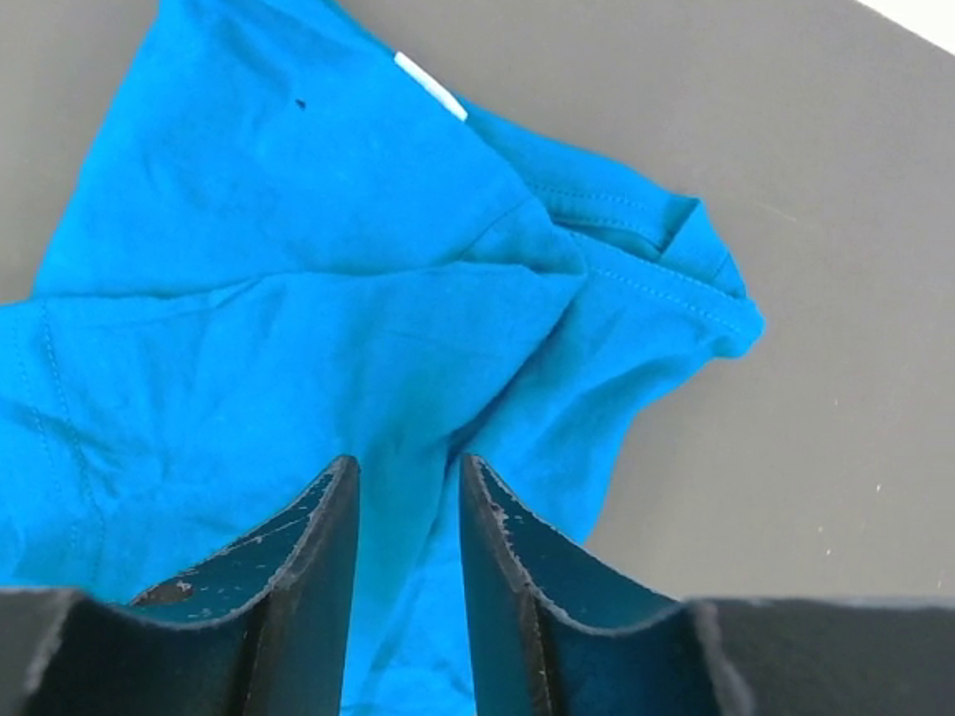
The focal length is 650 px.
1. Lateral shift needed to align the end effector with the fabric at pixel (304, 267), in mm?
31 mm to the left
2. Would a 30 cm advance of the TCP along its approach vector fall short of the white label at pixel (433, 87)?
no
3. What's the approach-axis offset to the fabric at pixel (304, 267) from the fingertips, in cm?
around 6.6 cm
